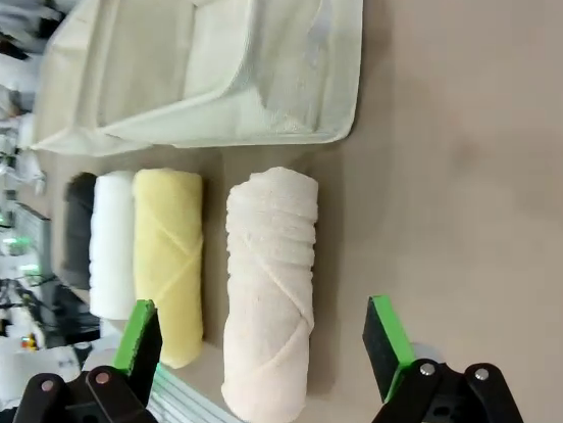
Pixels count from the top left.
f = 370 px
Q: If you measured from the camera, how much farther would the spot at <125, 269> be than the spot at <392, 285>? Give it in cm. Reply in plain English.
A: I'd say 18.8cm.
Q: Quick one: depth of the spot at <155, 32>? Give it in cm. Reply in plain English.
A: The depth is 42.3cm.
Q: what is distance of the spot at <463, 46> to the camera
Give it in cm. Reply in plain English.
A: 24.0cm or so.
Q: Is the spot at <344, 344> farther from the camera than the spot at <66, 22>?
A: No.
